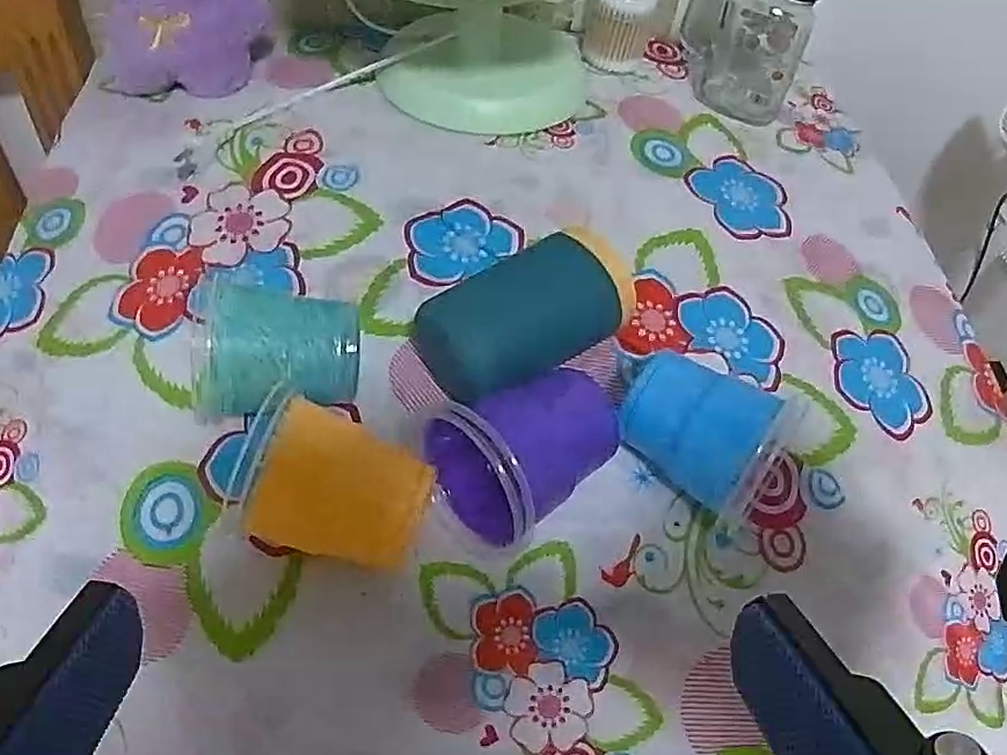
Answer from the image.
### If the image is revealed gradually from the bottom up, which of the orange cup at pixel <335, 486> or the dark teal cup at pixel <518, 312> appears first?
The orange cup

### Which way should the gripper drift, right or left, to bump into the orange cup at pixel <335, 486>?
Left

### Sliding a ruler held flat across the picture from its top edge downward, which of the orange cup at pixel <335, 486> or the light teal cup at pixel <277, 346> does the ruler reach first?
The light teal cup

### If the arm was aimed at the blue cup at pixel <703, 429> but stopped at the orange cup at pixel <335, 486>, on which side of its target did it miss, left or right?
Left

